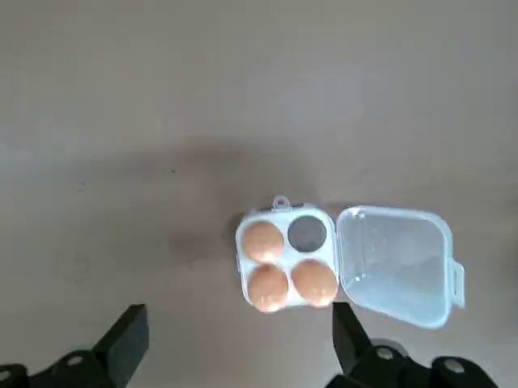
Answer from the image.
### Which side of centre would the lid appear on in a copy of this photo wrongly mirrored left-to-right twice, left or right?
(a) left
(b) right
b

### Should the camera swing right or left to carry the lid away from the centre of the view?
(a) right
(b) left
b

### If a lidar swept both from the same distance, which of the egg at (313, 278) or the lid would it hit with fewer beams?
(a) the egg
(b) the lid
a

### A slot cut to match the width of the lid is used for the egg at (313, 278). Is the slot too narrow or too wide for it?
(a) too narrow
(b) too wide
b

